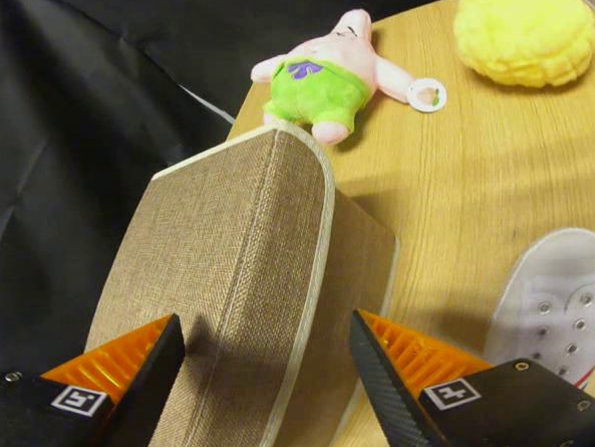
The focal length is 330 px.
Q: How far into the scene is the storage box at x=226, y=282, counting from the camera?
A: Around 172 millimeters.
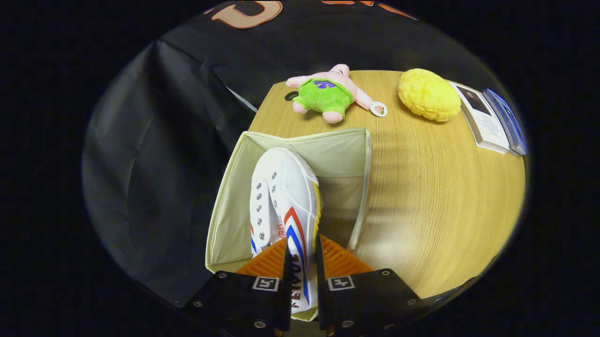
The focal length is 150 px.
Q: How far into the scene is the spot at pixel x=228, y=113, counting from the camera?
A: Around 787 millimeters.
